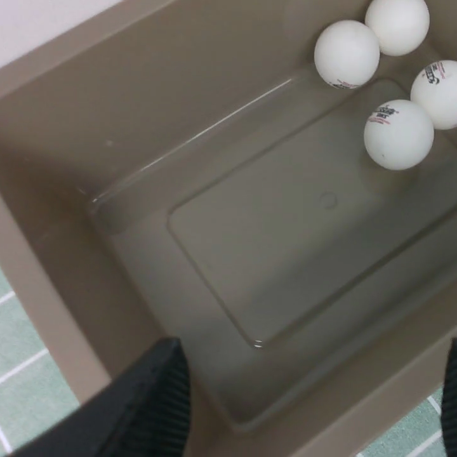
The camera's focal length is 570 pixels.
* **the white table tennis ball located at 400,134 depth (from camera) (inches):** 13
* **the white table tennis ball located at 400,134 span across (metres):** 0.04
